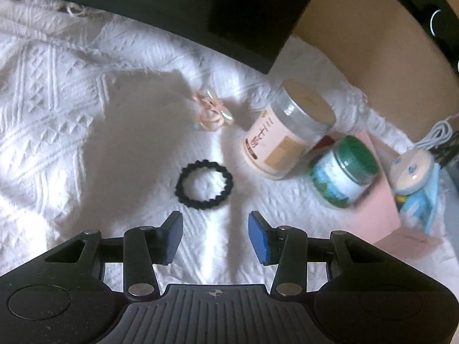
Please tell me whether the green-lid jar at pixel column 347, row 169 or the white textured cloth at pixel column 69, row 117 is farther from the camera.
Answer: green-lid jar
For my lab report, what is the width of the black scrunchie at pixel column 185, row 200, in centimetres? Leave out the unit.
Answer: 5.2
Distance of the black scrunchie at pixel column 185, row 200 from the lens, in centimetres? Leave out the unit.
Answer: 22.9
